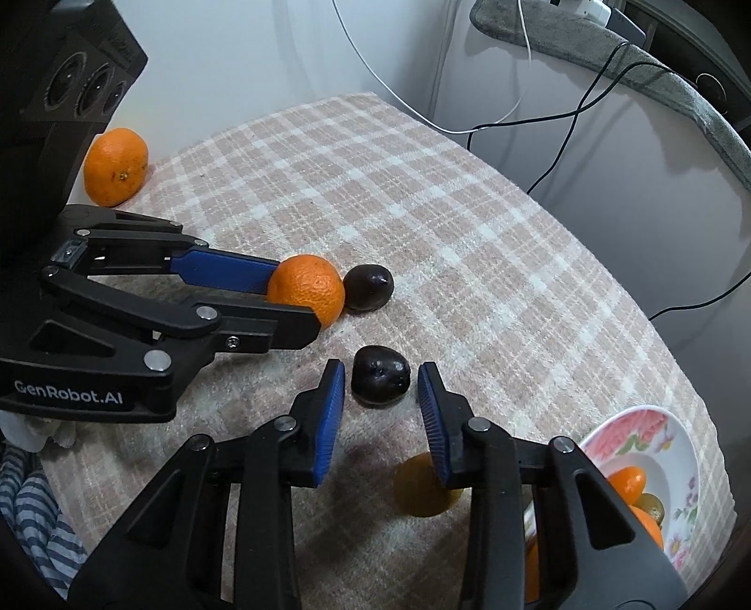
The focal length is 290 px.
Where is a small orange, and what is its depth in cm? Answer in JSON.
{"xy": [306, 280], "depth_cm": 12.0}
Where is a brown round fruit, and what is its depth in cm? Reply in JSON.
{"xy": [421, 494], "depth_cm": 8.6}
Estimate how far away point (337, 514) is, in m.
0.094
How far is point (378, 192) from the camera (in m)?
0.195
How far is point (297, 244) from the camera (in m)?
0.165
